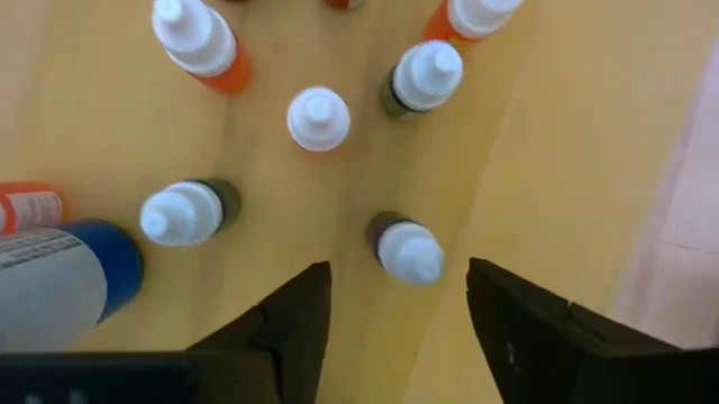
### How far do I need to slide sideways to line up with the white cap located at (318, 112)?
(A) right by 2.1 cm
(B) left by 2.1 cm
B

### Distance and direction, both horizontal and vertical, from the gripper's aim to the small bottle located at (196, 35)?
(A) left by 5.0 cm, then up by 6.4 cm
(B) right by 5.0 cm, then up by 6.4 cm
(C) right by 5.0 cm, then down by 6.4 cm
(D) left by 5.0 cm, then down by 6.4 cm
A

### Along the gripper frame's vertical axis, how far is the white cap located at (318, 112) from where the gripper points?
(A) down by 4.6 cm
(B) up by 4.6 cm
B

